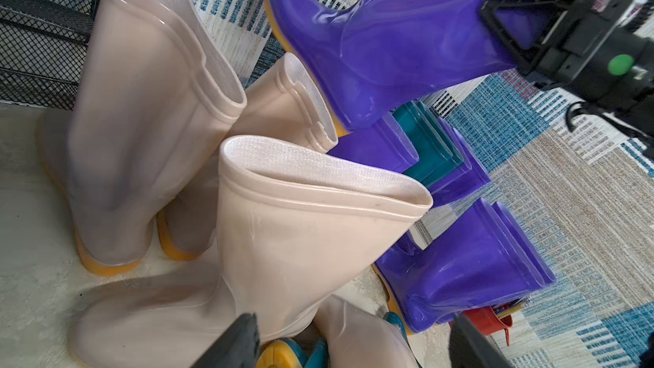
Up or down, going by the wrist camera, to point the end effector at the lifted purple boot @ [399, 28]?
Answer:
Up.
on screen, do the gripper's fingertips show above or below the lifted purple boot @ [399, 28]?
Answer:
Below.
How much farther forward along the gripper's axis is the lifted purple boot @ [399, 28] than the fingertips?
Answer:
285mm.
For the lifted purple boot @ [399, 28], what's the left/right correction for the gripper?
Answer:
Right by 51mm.
